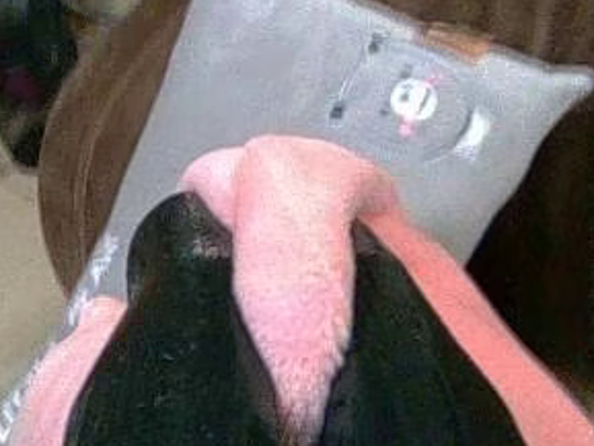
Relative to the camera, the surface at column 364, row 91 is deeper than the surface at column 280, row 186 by 422 mm.
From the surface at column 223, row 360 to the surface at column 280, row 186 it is 21 mm.
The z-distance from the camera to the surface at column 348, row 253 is 74 mm.
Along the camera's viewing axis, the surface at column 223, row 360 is 64 mm out.
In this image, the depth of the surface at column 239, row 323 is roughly 67 mm.
